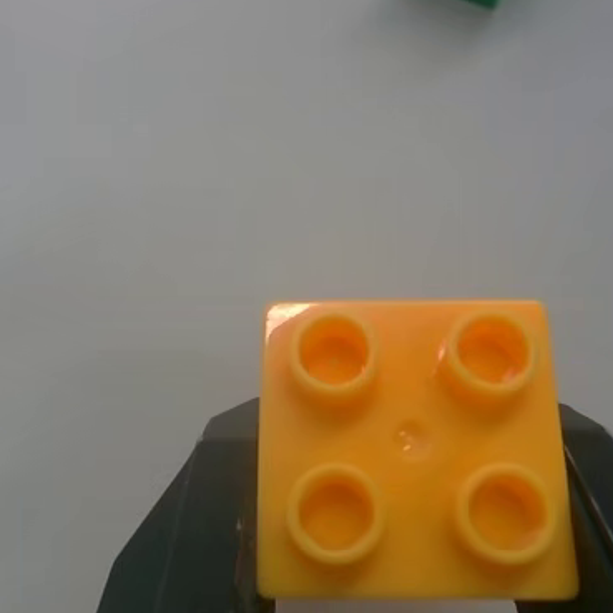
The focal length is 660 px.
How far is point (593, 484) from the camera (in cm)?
7.1
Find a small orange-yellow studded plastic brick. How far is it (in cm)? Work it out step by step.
Location: (414, 479)
Endpoints: (259, 450), (562, 450)
Apparent size = 562 − 259 = 303 px
Real size ≈ 3.3 cm
Depth = focal length × real size / apparent size = 660 × 3.3 / 303 = 7.2 cm
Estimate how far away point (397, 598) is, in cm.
7.0
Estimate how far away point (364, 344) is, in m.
0.073
